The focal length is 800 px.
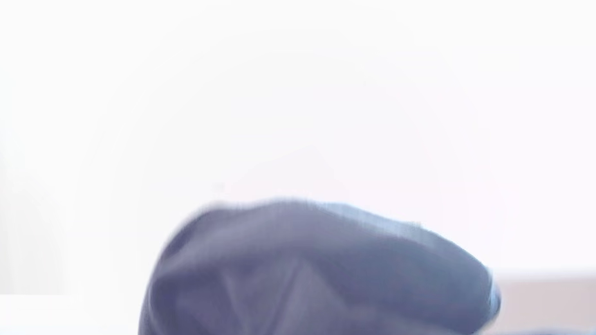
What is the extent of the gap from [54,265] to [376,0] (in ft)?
3.06

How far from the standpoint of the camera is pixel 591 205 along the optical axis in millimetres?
1643

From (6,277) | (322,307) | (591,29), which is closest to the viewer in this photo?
(322,307)

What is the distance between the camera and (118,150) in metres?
1.72

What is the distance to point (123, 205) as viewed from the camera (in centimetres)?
172.6

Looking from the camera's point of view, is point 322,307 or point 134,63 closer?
point 322,307

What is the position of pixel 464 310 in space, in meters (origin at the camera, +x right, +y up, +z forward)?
(0.090, -0.077, 0.418)

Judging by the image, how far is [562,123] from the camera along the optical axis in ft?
5.38

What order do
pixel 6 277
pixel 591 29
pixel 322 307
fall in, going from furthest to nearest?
pixel 6 277
pixel 591 29
pixel 322 307

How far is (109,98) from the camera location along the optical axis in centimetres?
171.6

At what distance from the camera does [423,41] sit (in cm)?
165.3

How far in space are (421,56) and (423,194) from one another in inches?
11.58

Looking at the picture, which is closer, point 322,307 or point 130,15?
point 322,307

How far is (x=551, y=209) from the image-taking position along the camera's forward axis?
1.65 meters

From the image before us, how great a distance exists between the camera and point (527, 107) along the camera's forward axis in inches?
64.74

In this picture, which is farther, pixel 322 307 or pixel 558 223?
pixel 558 223

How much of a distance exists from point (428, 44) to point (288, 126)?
1.143ft

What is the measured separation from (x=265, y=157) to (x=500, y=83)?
0.53m

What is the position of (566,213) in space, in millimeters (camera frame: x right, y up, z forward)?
(582, -91, 1648)

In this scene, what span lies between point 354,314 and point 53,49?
1480 mm

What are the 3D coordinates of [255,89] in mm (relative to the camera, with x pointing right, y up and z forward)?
(-89, 167, 1689)

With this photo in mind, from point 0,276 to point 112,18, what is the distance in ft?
2.16

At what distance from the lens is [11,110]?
1.74 meters
